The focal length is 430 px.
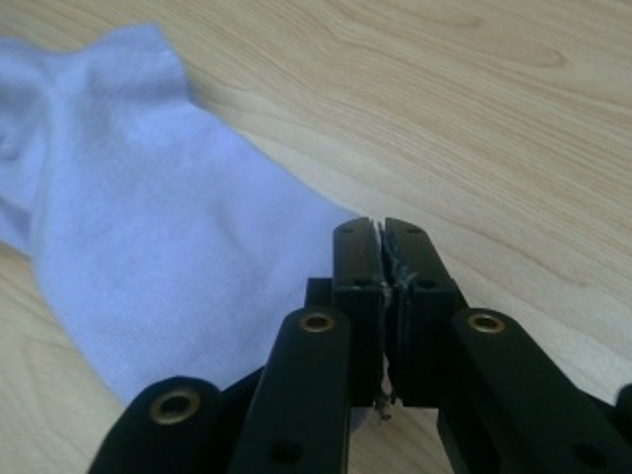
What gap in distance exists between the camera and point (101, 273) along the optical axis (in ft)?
0.456

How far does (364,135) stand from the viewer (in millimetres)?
178

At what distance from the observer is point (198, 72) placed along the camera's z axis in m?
0.199

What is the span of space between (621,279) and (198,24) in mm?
214

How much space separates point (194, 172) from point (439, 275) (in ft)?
0.377

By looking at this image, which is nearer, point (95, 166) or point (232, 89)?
point (95, 166)

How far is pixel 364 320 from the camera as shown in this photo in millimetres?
80

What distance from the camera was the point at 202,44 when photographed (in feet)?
0.677

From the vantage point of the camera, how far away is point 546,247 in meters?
0.152

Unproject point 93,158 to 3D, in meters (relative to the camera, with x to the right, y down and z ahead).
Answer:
(-0.078, -0.028, 0.154)

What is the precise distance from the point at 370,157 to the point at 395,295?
9.8 cm

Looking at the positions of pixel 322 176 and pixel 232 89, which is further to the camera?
pixel 232 89

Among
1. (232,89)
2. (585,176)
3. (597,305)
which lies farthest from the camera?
(232,89)

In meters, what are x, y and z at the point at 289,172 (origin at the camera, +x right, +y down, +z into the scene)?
(-0.010, -0.026, 0.172)

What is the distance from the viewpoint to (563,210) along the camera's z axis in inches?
6.21

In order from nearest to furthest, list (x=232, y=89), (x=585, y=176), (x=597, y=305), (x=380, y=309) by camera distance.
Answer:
(x=380, y=309) < (x=597, y=305) < (x=585, y=176) < (x=232, y=89)

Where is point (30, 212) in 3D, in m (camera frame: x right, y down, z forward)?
(-0.105, -0.009, 0.161)

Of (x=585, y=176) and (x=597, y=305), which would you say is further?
(x=585, y=176)

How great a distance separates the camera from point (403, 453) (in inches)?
5.02

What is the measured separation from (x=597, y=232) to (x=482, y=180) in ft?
0.148

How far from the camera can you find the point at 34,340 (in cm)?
15.1

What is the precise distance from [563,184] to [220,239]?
5.20 inches

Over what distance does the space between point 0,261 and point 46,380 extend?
0.171 ft
